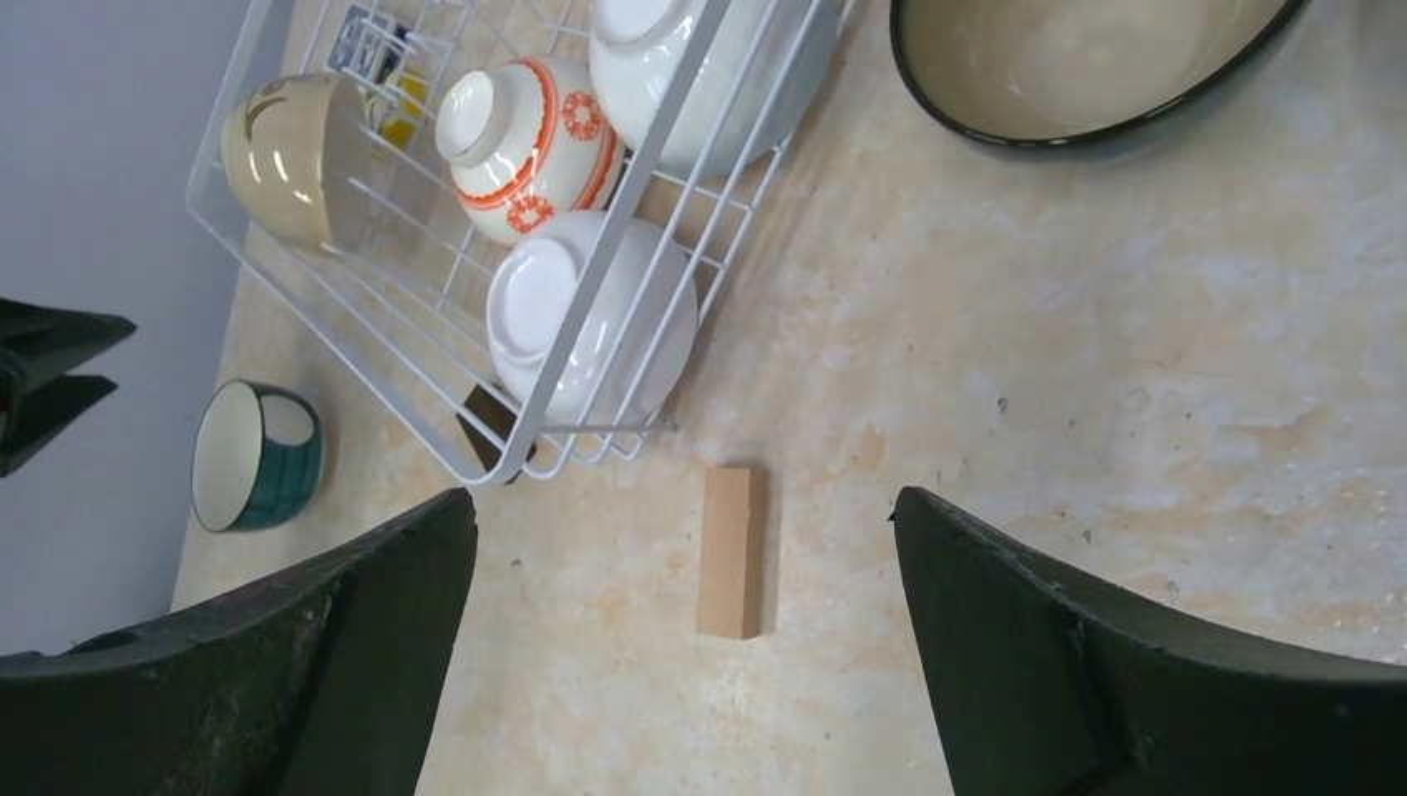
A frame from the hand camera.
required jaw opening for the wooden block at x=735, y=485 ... 1.1 inches
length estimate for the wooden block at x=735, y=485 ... 2.9 inches
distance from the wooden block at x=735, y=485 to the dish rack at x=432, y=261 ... 12.4 inches
